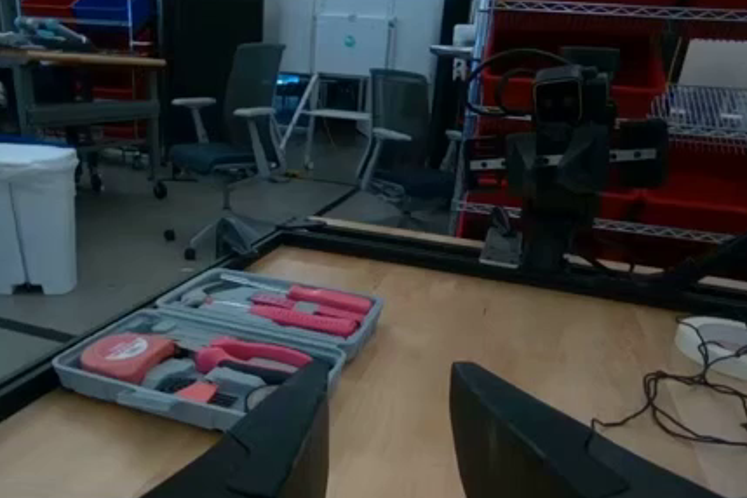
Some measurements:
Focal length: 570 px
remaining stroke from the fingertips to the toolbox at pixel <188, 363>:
31 cm
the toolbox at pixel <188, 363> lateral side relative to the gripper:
Left
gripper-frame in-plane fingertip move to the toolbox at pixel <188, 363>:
Left: 14 cm, down: 15 cm
